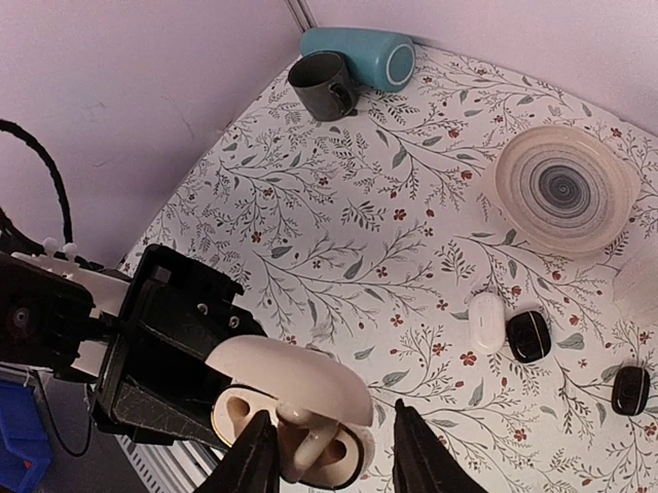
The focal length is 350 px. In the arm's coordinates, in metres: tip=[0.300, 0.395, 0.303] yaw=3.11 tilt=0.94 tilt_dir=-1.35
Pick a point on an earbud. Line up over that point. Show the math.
Earbud: pixel (299, 437)
Going straight down, the gripper lands at: (334, 424)
Gap right in the picture ≈ -0.009 m
Gap up in the picture ≈ -0.004 m
Picture right, in the arm's axes = (cos(yaw), sin(yaw)) = (cos(3.11), sin(3.11)) = (-1.000, 0.032)
Picture up, in the arm's axes = (-sin(yaw), cos(yaw)) = (-0.032, -1.000)
Move = gap right × picture right + gap up × picture up = -0.009 × (-1.000, 0.032) + (-0.004) × (-0.032, -1.000) = (0.009, 0.004) m
Target = tip + move = (0.300, 0.395) + (0.009, 0.004) = (0.309, 0.399) m
Length of the move = √(0.009² + 0.004²) = 0.010 m
Already lined up (within 0.02 m)? 0.010 < 0.02, so yes
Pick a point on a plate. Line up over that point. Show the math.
Plate: pixel (607, 220)
Going straight down, the gripper lands at: (334, 424)
Gap right in the picture ≈ 0.258 m
Gap up in the picture ≈ 0.171 m
Picture right, in the arm's axes = (cos(yaw), sin(yaw)) = (cos(3.11), sin(3.11)) = (-1.000, 0.032)
Picture up, in the arm's axes = (-sin(yaw), cos(yaw)) = (-0.032, -1.000)
Move = gap right × picture right + gap up × picture up = 0.258 × (-1.000, 0.032) + 0.171 × (-0.032, -1.000) = (-0.263, -0.163) m
Target = tip + move = (0.300, 0.395) + (-0.263, -0.163) = (0.037, 0.232) m
Length of the move = √((-0.263)² + (-0.163)²) = 0.309 m
Already lined up (within 0.02 m)? 0.309 ≥ 0.02, so no
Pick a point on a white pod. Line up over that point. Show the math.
White pod: pixel (485, 321)
Going straight down, the gripper lands at: (334, 424)
Gap right in the picture ≈ 0.076 m
Gap up in the picture ≈ 0.077 m
Picture right, in the arm's axes = (cos(yaw), sin(yaw)) = (cos(3.11), sin(3.11)) = (-1.000, 0.032)
Picture up, in the arm's axes = (-sin(yaw), cos(yaw)) = (-0.032, -1.000)
Move = gap right × picture right + gap up × picture up = 0.076 × (-1.000, 0.032) + 0.077 × (-0.032, -1.000) = (-0.078, -0.075) m
Target = tip + move = (0.300, 0.395) + (-0.078, -0.075) = (0.222, 0.320) m
Length of the move = √((-0.078)² + (-0.075)²) = 0.108 m
Already lined up (within 0.02 m)? 0.108 ≥ 0.02, so no
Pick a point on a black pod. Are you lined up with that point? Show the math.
Black pod: pixel (532, 335)
Going straight down, the gripper lands at: (334, 424)
Gap right in the picture ≈ 0.123 m
Gap up in the picture ≈ 0.055 m
Picture right, in the arm's axes = (cos(yaw), sin(yaw)) = (cos(3.11), sin(3.11)) = (-1.000, 0.032)
Picture up, in the arm's axes = (-sin(yaw), cos(yaw)) = (-0.032, -1.000)
Move = gap right × picture right + gap up × picture up = 0.123 × (-1.000, 0.032) + 0.055 × (-0.032, -1.000) = (-0.125, -0.051) m
Target = tip + move = (0.300, 0.395) + (-0.125, -0.051) = (0.175, 0.344) m
Length of the move = √((-0.125)² + (-0.051)²) = 0.135 m
Lined up (within 0.02 m)? 0.135 ≥ 0.02, so no
